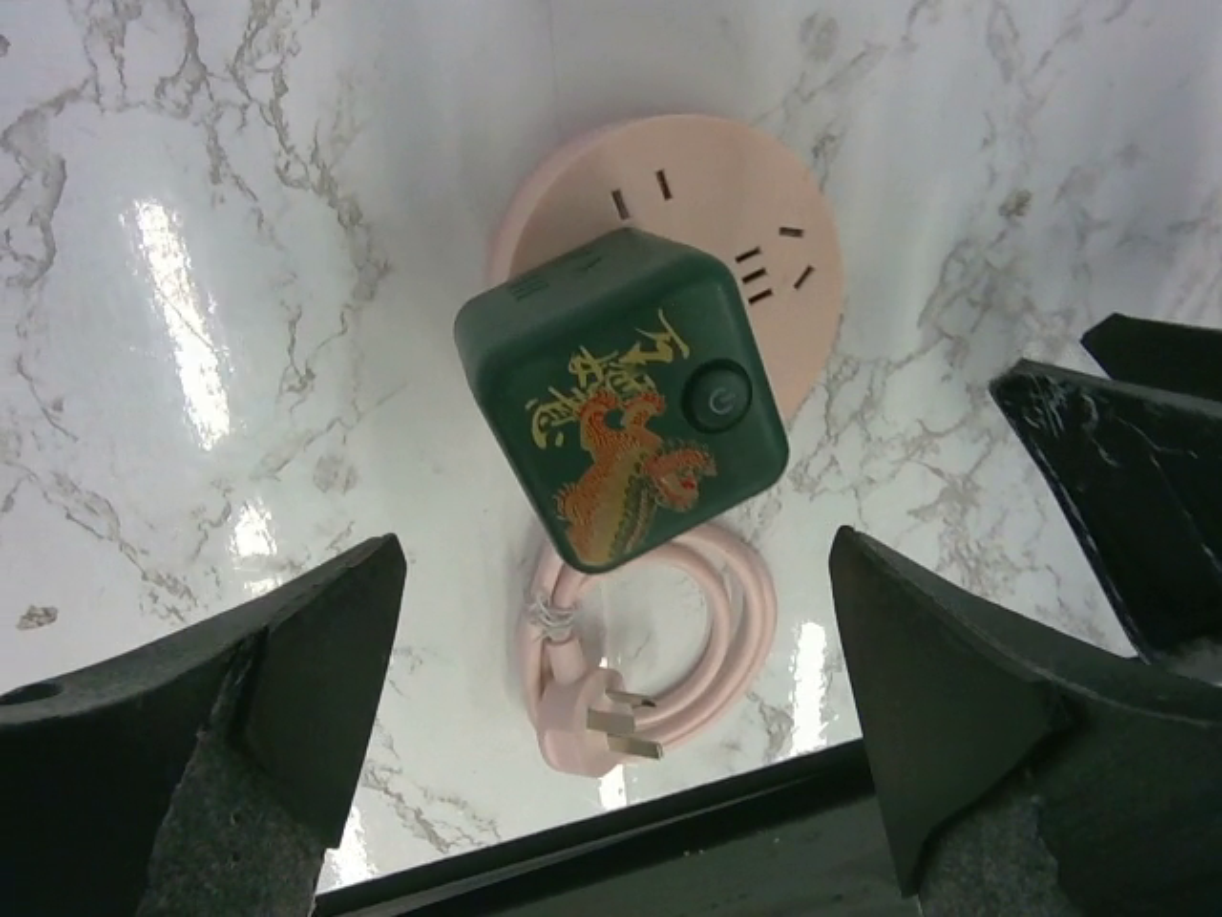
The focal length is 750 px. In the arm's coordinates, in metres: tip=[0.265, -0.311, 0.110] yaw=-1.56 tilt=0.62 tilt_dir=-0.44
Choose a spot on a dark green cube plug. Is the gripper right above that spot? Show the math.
Dark green cube plug: at (613, 363)
Going straight down, the gripper lands at: (599, 536)
Error right in the image ≈ 0.002 m
Error up in the image ≈ 0.037 m
Image right, in the arm's axes = (cos(yaw), sin(yaw)) = (cos(-1.56), sin(-1.56)) = (0.011, -1.000)
Image up, in the arm's axes = (-sin(yaw), cos(yaw)) = (1.000, 0.011)
Move = error right × image right + error up × image up = 0.002 × (0.011, -1.000) + 0.037 × (1.000, 0.011) = (0.037, -0.002) m
New position = tip + move = (0.265, -0.311) + (0.037, -0.002) = (0.302, -0.313) m
Distance to move = √(0.037² + (-0.002)²) = 0.037 m
Lined up (within 0.02 m)? 0.037 ≥ 0.02, so no
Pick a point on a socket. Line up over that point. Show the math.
Socket: at (707, 182)
Going straight down, the gripper lands at: (599, 536)
Error right in the image ≈ 0.046 m
Error up in the image ≈ 0.072 m
Image right, in the arm's axes = (cos(yaw), sin(yaw)) = (cos(-1.56), sin(-1.56)) = (0.011, -1.000)
Image up, in the arm's axes = (-sin(yaw), cos(yaw)) = (1.000, 0.011)
Move = error right × image right + error up × image up = 0.046 × (0.011, -1.000) + 0.072 × (1.000, 0.011) = (0.073, -0.045) m
New position = tip + move = (0.265, -0.311) + (0.073, -0.045) = (0.338, -0.356) m
Distance to move = √(0.073² + (-0.045)²) = 0.086 m
Lined up before the move (within 0.02 m)? 0.086 ≥ 0.02, so no
